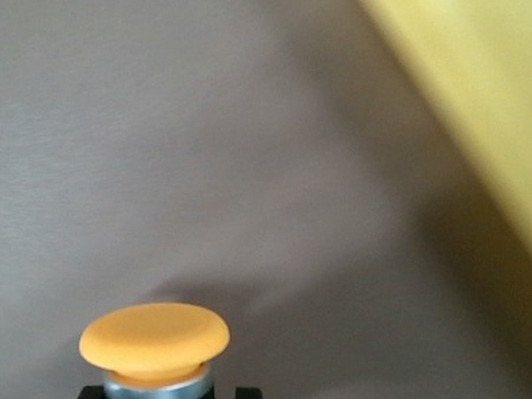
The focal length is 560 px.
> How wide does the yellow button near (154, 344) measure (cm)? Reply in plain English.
The width of the yellow button near (154, 344) is 3.7 cm.
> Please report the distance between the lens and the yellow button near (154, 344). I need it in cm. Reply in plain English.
The depth of the yellow button near (154, 344) is 13.7 cm.
